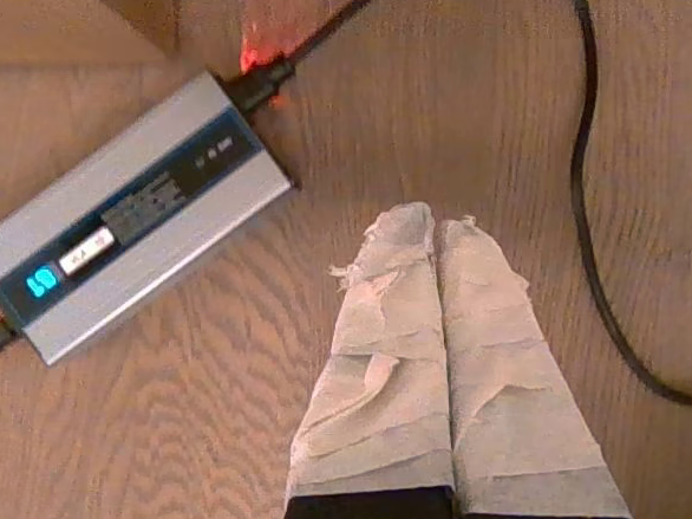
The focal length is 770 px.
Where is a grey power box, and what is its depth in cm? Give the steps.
Location: (92, 248)
Edges: (5, 313), (250, 129)
Apparent size = sqrt((250 - 5)^2 + (313 - 129)^2) = 306 px
Physical size: about 21.0 cm
Distance from the camera = focal length * physical size / apparent size = 770 * 21.0 / 306 = 52.8 cm
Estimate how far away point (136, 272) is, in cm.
52.3
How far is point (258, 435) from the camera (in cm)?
57.7
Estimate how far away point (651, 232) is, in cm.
56.1
